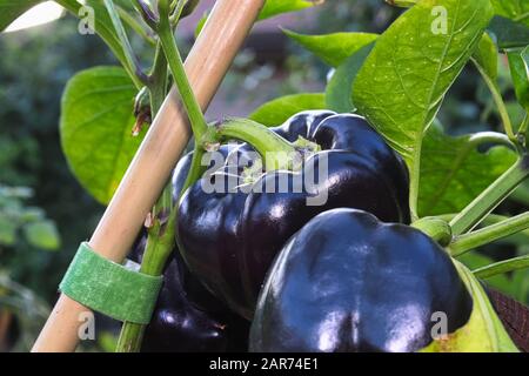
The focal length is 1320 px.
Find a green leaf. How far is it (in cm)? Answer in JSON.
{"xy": [99, 128], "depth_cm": 65.7}
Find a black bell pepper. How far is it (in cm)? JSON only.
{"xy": [272, 219], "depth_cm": 45.5}
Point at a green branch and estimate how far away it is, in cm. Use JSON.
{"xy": [497, 102], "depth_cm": 54.3}
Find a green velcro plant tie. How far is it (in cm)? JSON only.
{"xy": [111, 287], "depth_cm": 48.2}
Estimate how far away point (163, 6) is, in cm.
48.8
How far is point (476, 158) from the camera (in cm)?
63.6
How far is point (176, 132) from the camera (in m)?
0.491
